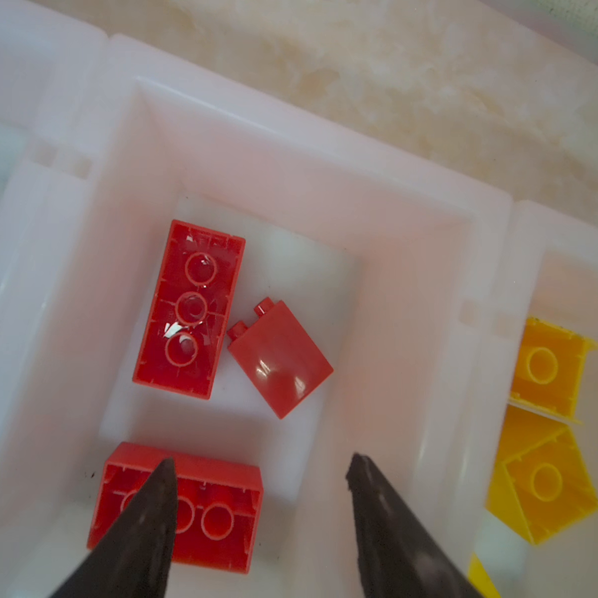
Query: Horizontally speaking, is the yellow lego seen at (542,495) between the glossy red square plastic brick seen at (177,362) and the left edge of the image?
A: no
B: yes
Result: A
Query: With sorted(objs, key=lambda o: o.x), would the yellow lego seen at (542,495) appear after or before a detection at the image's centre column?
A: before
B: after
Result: B
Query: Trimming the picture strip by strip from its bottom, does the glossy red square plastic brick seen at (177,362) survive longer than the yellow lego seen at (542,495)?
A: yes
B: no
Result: A
